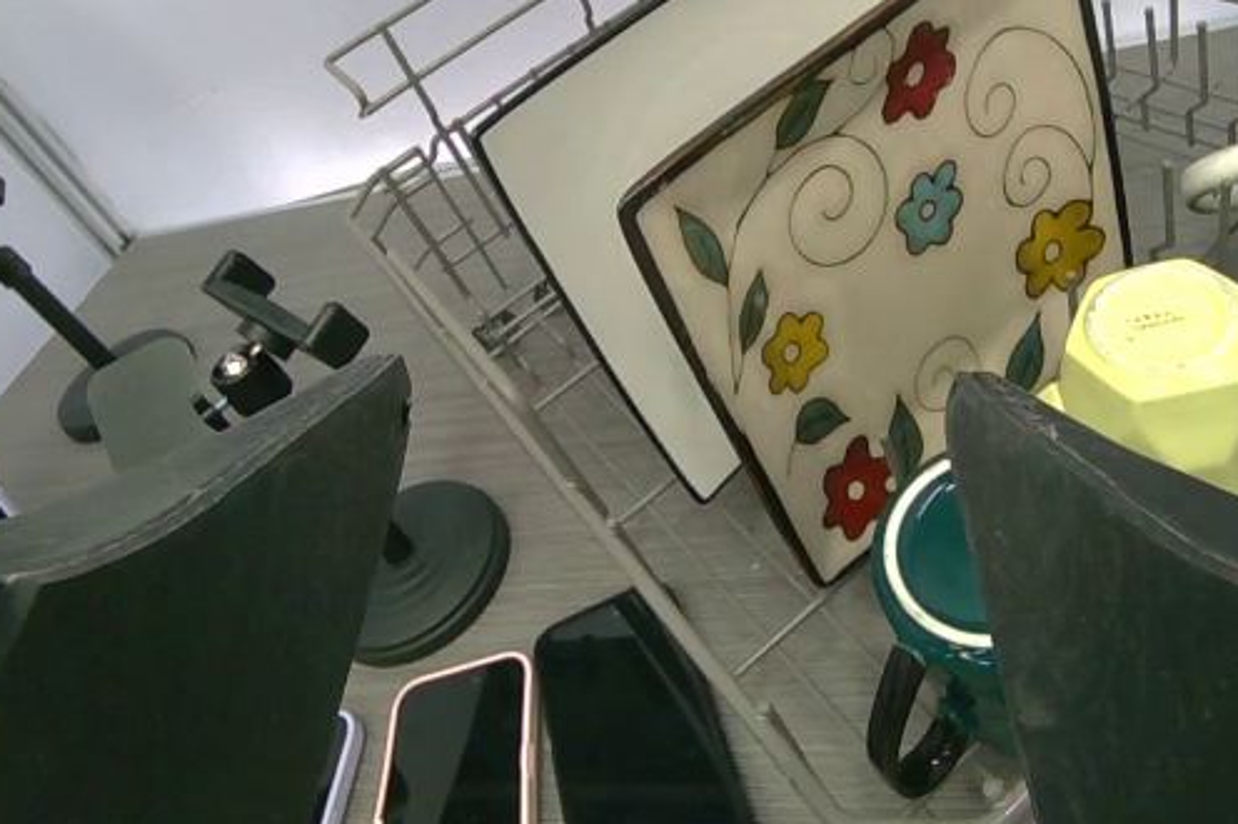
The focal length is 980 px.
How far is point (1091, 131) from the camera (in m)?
0.41
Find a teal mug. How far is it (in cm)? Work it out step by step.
Position in the image: (922, 563)
Edges: (888, 504), (947, 775)
Apparent size = sqrt((947 - 888)**2 + (775 - 504)**2) = 277 px
Physical size ~ 9.8 cm
Distance = focal length * physical size / apparent size = 980 * 9.8 / 277 = 34.7 cm
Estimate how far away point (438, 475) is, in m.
0.61
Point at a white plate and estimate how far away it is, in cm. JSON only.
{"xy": [567, 148], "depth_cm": 39.1}
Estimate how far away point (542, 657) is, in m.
0.47
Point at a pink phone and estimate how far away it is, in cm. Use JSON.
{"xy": [455, 800], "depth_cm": 43.1}
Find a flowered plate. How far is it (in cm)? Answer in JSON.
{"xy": [882, 225], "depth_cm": 37.3}
